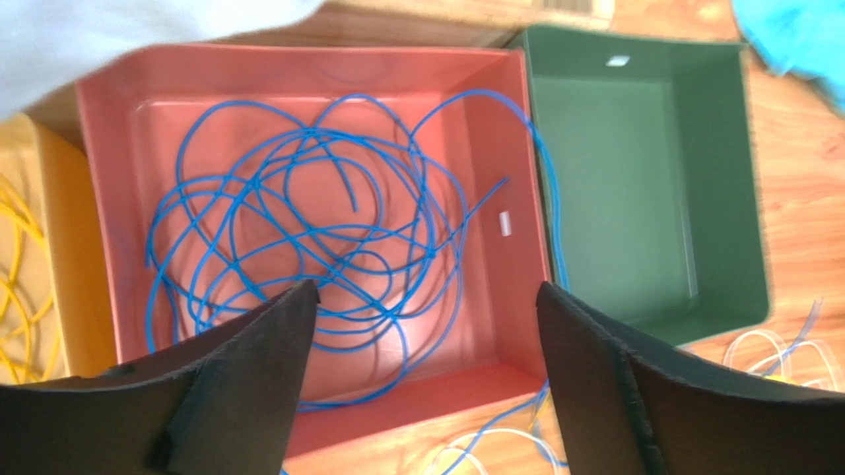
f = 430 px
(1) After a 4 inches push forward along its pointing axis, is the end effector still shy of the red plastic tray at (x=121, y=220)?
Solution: No
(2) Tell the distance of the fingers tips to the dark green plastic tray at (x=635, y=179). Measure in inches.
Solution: 10.1 inches
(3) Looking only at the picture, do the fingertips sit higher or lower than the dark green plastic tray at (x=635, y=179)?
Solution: Lower
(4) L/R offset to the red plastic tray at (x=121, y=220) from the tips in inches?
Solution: Left by 5.4 inches
